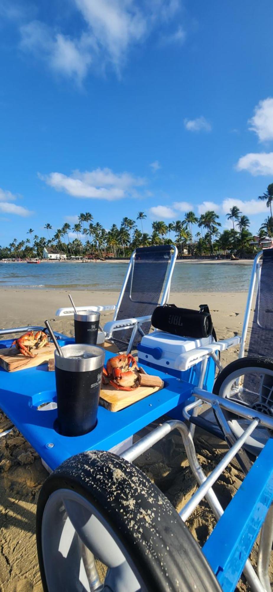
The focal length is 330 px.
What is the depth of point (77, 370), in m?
0.871
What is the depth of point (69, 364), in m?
0.872
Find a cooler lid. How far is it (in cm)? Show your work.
Position in the image: (173, 342)
Endpoints: (141, 340), (211, 342)
Size in pixels = √((211 - 141)² + (342 - 340)²) = 70 px
Real size ≈ 34.2 cm
Distance = focal length × real size / size in pixels = 330 × 34.2 / 70 = 161.2 cm
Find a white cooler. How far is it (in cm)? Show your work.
Position in the image: (169, 352)
Endpoints: (137, 351), (211, 358)
Size in pixels = √((211 - 137)² + (358 - 351)²) = 74 px
Real size ≈ 35.8 cm
Distance = focal length × real size / size in pixels = 330 × 35.8 / 74 = 159.6 cm
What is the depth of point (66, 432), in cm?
94.3
